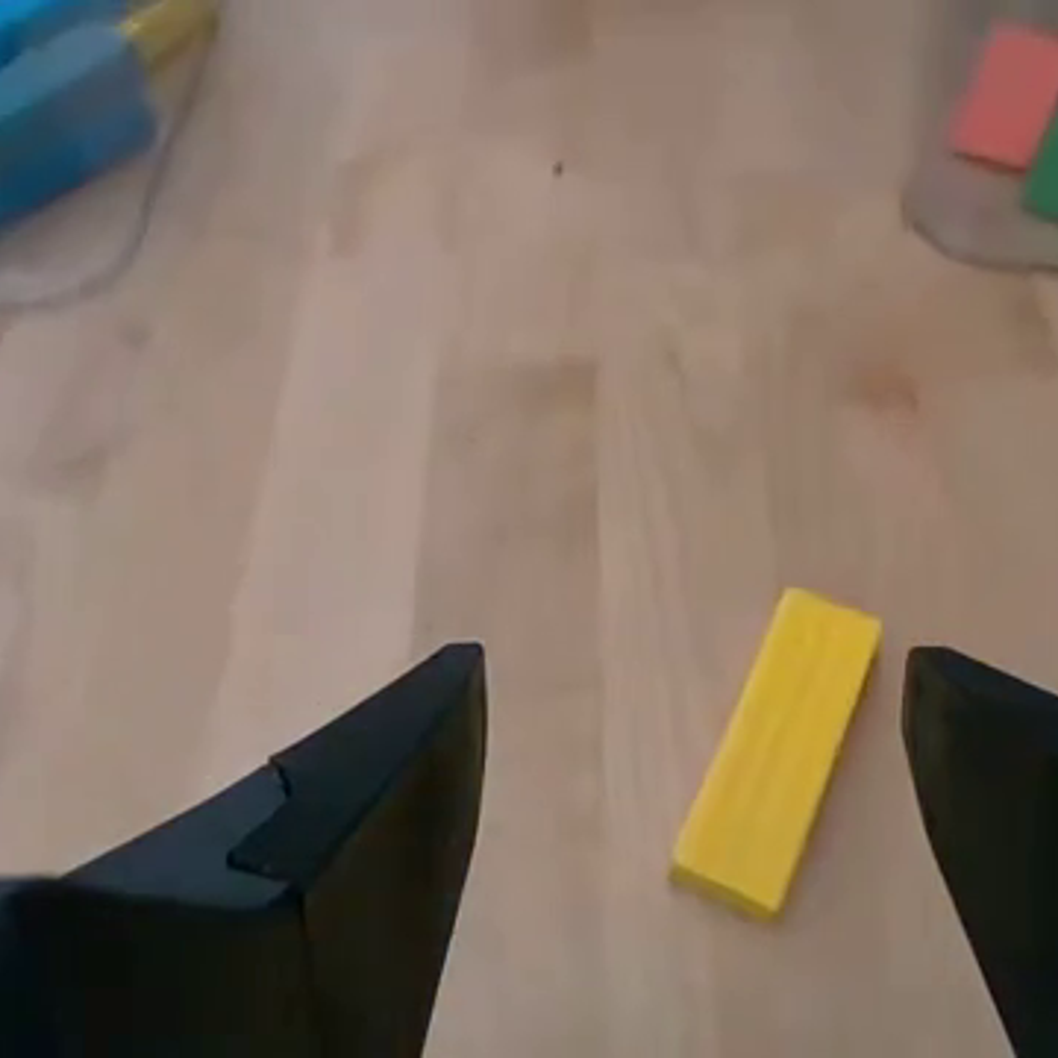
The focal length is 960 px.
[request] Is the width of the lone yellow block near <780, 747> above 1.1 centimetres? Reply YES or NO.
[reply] YES
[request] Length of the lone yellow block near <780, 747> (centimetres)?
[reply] about 7 centimetres
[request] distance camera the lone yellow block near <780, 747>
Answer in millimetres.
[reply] about 208 millimetres
